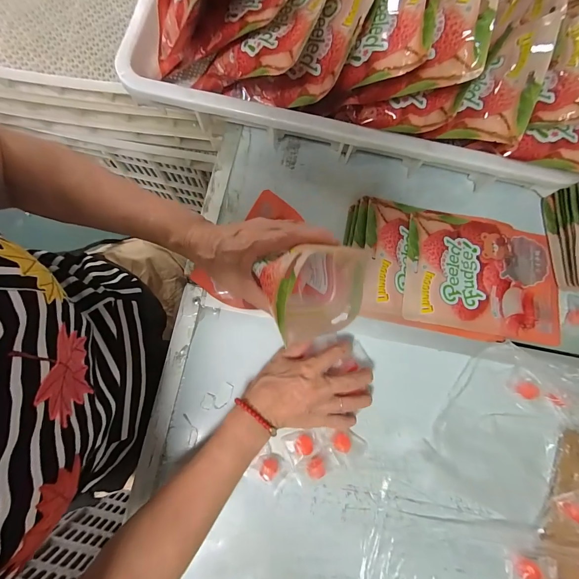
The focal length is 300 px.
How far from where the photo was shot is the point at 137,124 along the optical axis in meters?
0.610

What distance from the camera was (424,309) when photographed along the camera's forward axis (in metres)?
0.393

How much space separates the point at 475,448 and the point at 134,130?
803 millimetres

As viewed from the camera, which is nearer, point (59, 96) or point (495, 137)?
point (495, 137)

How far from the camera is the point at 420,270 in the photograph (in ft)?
1.333

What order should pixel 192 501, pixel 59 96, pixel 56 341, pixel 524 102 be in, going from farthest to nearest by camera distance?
pixel 59 96 > pixel 524 102 > pixel 192 501 > pixel 56 341

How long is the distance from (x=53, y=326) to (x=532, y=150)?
0.525 meters

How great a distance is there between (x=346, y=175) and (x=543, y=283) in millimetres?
315

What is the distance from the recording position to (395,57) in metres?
0.303

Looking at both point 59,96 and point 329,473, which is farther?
point 59,96

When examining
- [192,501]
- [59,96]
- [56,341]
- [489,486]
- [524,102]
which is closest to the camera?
[56,341]

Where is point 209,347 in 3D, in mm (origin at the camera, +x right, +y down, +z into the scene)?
(-102, 74, 381)

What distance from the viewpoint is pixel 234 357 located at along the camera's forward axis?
0.380 m

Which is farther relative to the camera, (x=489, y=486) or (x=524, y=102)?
(x=489, y=486)

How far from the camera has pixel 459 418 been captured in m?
0.376

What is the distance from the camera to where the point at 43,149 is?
0.936 ft

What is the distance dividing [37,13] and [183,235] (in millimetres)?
662

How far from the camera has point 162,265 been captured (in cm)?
49.1

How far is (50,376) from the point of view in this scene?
0.221m

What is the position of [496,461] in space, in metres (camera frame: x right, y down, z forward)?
(0.254, 0.210, 0.367)

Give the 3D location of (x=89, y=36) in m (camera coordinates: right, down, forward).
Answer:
(-0.380, -0.480, 0.569)

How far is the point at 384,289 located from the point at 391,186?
0.159 metres

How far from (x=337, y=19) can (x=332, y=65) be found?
0.197 feet
